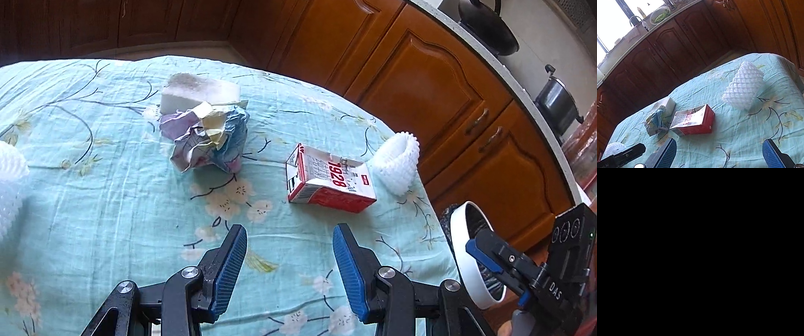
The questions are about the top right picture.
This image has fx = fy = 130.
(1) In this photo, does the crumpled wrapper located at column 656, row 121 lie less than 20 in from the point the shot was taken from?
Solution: yes
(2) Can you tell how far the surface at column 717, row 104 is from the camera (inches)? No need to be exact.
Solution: Roughly 11 in.
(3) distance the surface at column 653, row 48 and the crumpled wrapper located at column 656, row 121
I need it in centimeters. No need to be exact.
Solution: Looks like 121 cm.
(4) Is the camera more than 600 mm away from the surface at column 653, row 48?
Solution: yes
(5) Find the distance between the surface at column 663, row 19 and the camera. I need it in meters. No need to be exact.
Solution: Roughly 1.57 m.
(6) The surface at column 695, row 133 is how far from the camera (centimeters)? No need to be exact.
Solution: The camera is 25 cm from the surface at column 695, row 133.
